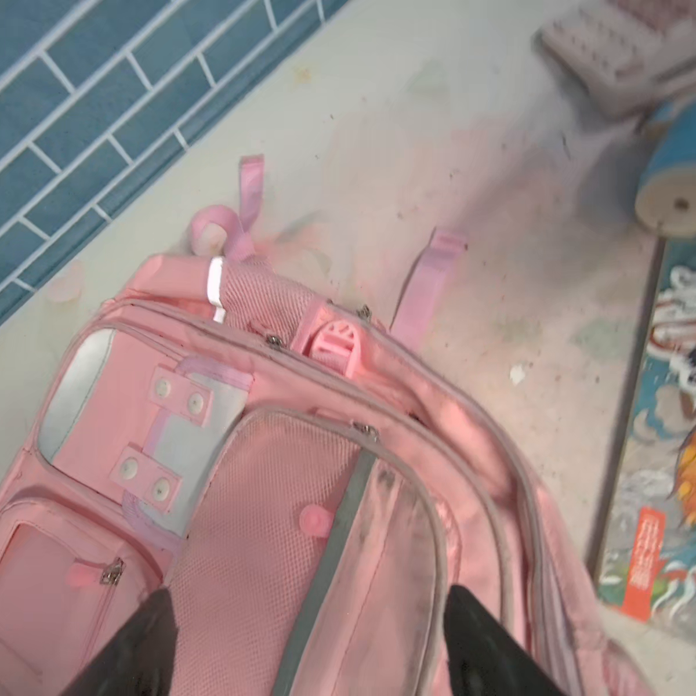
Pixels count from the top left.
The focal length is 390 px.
shift to point the fingers at the calculator: 26.0 cm right, 16.4 cm up
axial distance tip to the calculator: 30.3 cm
